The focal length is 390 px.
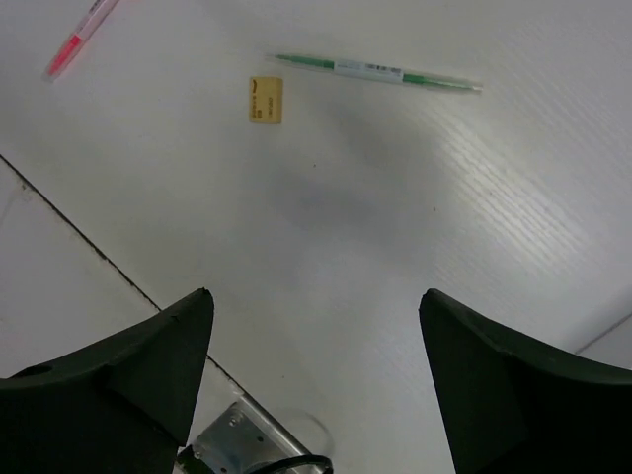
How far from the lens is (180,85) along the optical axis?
305 millimetres

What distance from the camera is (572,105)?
0.809ft

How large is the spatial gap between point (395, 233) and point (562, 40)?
0.529 ft

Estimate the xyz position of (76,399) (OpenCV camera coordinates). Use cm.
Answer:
(-4.2, 2.7, 6.6)

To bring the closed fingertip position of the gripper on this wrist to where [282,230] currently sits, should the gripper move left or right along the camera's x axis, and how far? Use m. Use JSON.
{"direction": "left", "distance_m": 0.030}

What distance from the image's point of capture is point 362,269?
306 millimetres

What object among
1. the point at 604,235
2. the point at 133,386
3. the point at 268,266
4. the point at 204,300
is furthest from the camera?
the point at 268,266

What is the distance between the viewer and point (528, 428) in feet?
0.243

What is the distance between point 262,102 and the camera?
0.924 ft

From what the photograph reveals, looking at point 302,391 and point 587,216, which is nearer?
point 587,216

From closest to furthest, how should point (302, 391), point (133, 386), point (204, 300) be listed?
point (133, 386), point (204, 300), point (302, 391)

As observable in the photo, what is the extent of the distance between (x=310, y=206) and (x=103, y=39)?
0.217 m

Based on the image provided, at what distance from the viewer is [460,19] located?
9.83 inches

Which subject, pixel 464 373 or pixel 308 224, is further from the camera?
pixel 308 224

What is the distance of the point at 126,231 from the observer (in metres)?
0.349

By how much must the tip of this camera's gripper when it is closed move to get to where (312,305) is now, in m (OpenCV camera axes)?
(-0.006, 0.031, 0.174)

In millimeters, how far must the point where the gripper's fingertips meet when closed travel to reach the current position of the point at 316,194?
162

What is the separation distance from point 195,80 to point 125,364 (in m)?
0.273

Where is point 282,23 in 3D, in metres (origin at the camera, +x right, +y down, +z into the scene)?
(-0.029, -0.157, 0.276)

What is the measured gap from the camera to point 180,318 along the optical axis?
11.4 centimetres

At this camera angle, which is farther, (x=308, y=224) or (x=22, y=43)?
(x=22, y=43)

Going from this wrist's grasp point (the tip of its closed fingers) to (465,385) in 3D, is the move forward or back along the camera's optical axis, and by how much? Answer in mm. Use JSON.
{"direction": "back", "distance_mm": 44}

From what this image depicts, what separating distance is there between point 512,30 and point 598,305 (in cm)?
19.6

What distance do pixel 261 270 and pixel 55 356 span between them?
0.836ft

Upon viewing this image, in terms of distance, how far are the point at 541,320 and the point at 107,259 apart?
373 millimetres

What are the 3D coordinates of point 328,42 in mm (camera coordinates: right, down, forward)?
(4, -140, 272)

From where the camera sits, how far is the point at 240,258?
0.328 meters
